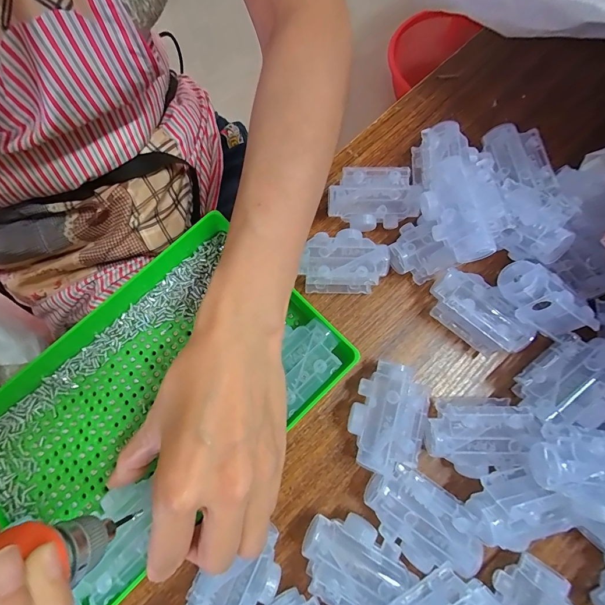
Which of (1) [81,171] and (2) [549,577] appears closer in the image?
(2) [549,577]

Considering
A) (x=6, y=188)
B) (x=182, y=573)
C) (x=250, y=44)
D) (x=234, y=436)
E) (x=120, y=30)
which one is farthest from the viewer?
(x=250, y=44)

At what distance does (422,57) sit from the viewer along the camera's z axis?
1073 millimetres

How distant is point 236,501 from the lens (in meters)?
0.15

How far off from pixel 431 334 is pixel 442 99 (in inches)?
8.45

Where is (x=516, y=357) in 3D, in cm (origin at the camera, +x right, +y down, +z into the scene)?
(15.7, 4.0, 25.0)

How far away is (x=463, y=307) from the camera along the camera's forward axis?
227mm

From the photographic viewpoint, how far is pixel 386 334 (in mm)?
254

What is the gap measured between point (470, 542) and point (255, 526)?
5.24 inches

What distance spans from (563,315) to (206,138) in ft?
1.18

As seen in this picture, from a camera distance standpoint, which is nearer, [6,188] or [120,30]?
[120,30]

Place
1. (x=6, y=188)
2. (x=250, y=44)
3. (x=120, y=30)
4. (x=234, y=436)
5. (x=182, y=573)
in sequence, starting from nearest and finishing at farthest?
(x=234, y=436) < (x=120, y=30) < (x=182, y=573) < (x=6, y=188) < (x=250, y=44)

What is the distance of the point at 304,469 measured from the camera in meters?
0.23

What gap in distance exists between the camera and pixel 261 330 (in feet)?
0.60

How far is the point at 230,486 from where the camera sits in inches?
5.93

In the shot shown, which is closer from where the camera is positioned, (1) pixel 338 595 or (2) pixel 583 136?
(1) pixel 338 595

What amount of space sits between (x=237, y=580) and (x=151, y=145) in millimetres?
361

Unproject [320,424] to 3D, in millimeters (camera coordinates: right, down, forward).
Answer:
(13, 88, 241)

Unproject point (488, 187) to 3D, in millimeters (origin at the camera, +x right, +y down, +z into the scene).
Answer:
(121, -75, 217)

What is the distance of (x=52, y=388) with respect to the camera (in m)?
0.23

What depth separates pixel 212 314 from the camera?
17.9cm

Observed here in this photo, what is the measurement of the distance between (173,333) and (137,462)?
0.286 feet

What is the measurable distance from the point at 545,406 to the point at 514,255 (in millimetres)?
104
